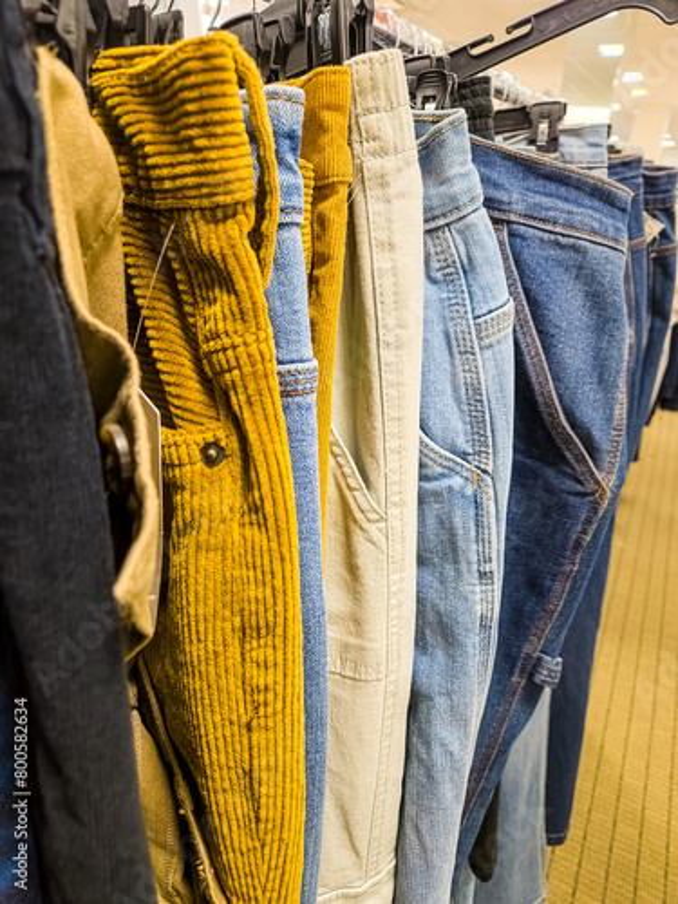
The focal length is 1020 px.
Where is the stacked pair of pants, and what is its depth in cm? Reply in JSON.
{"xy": [550, 423], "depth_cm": 101.1}
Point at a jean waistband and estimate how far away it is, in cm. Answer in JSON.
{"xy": [552, 194], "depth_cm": 97.5}
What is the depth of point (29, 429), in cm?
53.9
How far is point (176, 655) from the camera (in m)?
0.71
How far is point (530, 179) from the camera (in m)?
0.97
